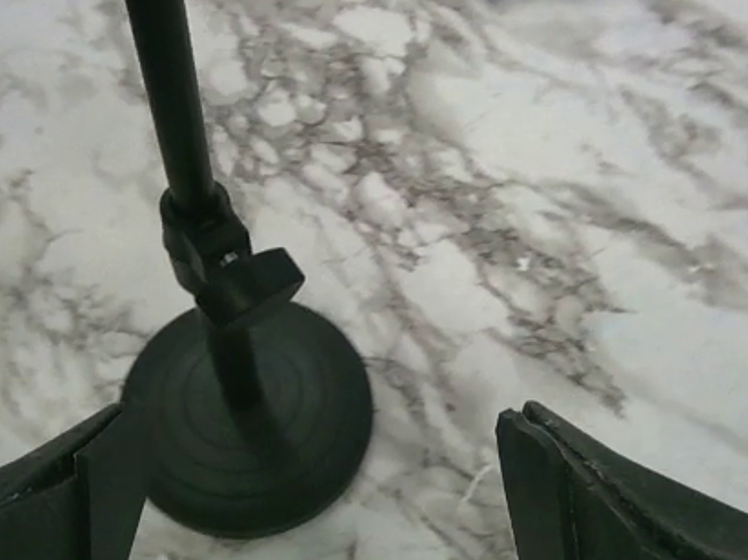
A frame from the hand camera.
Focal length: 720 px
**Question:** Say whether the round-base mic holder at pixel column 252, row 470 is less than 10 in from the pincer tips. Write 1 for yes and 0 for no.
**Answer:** 1

